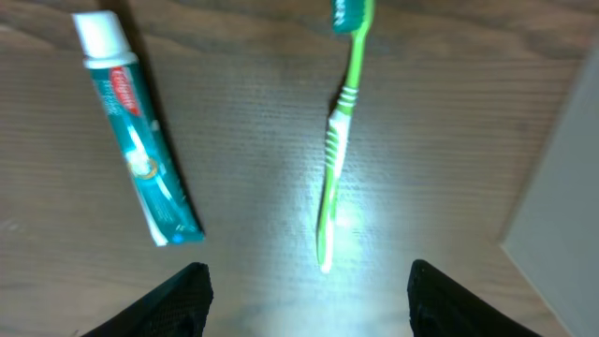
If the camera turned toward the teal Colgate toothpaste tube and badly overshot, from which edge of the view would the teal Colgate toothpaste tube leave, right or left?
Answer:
right
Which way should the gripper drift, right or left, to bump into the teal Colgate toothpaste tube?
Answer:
left
